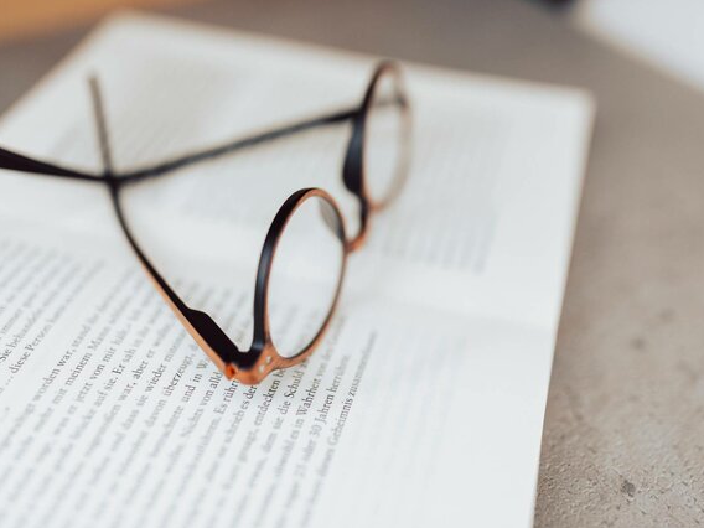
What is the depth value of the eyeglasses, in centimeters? 32.9 cm
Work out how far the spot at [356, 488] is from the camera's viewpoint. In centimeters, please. 27.9 cm
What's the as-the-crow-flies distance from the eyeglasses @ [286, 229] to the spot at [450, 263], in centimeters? 5.0 cm
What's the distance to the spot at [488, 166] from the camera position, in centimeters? 38.7 cm
